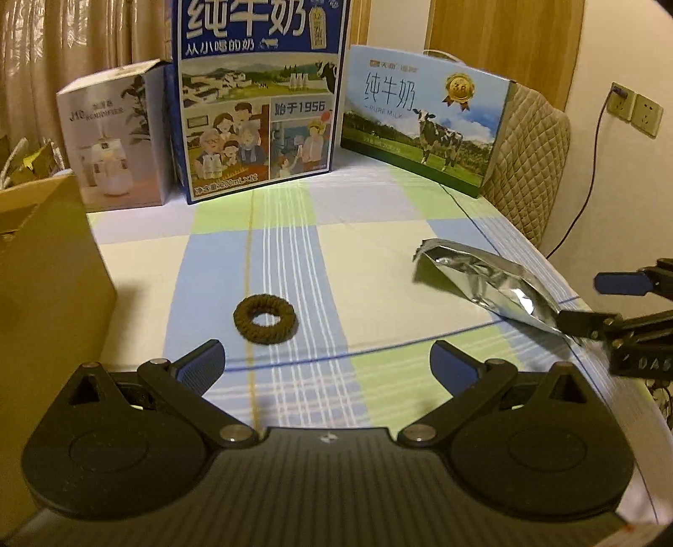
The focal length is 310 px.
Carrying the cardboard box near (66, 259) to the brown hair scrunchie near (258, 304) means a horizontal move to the right in the frame.
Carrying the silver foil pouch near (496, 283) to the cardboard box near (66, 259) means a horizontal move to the left in the frame.
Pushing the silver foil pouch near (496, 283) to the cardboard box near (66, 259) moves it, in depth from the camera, closer
